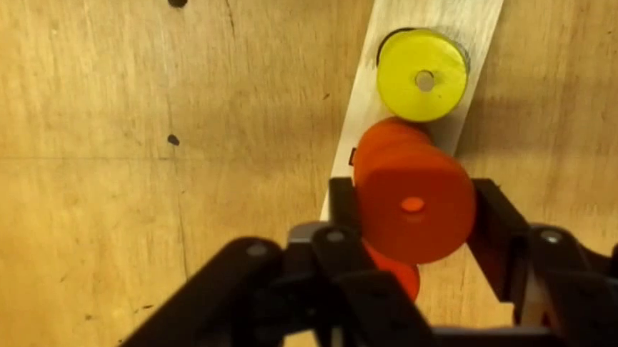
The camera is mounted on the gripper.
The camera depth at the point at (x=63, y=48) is 25.5 cm.
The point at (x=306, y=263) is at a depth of 12.4 cm.
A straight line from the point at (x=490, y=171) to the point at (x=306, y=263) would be 16.1 cm long.
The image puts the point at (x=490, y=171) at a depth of 25.6 cm.
